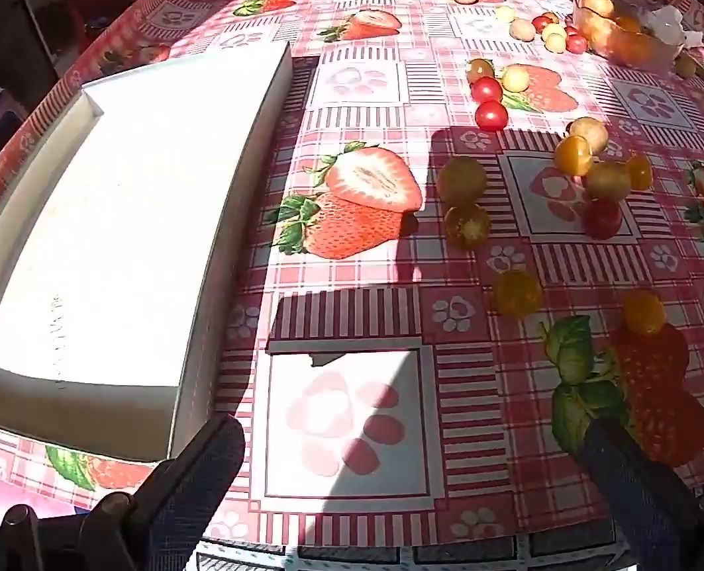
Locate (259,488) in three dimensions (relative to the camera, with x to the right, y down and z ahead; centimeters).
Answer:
(-3.8, 7.8, 14.3)

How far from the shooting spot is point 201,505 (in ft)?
0.266

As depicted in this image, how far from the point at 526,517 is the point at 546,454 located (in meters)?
0.027

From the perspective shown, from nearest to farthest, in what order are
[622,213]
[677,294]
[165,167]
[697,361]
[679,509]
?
[679,509]
[697,361]
[677,294]
[622,213]
[165,167]

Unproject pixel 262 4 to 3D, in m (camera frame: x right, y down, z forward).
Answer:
(-0.127, -0.354, 0.421)

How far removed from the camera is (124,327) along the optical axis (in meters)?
0.184

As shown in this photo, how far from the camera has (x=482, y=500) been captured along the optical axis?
0.426ft

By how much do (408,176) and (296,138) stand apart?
3.18 inches

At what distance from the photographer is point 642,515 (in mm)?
58

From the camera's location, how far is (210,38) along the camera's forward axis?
0.376 meters

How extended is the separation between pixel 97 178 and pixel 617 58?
0.454 meters

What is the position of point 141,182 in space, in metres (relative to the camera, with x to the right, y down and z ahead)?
(-0.142, -0.068, 0.241)

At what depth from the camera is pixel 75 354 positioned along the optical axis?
0.582 feet

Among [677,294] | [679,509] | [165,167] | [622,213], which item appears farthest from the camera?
[165,167]

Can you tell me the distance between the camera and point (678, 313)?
0.159 m

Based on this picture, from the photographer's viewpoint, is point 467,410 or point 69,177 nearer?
point 467,410

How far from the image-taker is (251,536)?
5.19 inches

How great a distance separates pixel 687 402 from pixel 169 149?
342mm

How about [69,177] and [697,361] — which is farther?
[69,177]

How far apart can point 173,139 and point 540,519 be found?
0.310 m

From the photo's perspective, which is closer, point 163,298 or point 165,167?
point 163,298

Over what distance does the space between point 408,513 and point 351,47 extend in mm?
342

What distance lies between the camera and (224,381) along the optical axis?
0.554 feet
